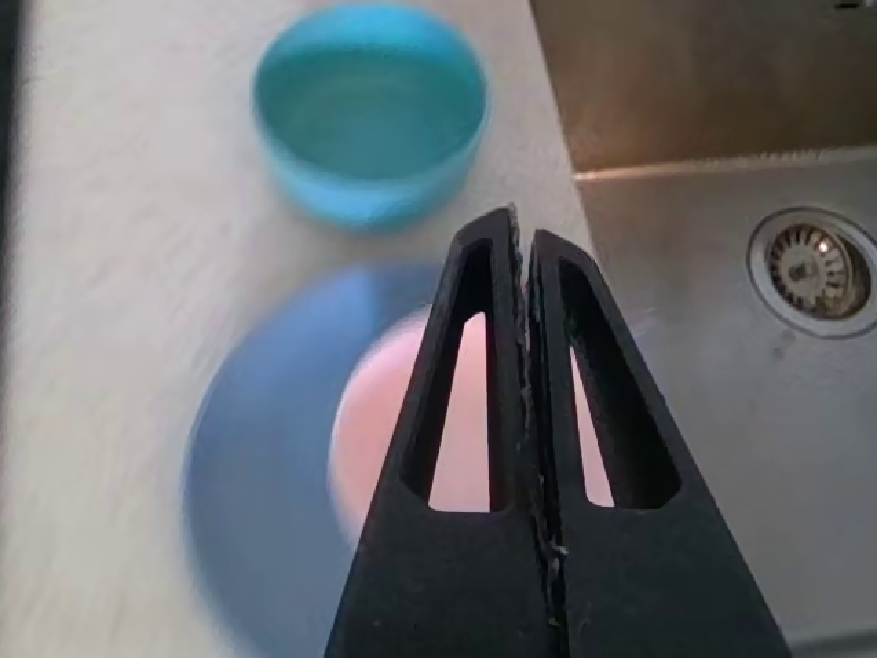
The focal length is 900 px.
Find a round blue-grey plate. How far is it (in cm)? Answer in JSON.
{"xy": [259, 465], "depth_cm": 37.7}
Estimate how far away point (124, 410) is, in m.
0.397
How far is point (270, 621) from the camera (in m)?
0.346
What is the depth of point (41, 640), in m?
0.353
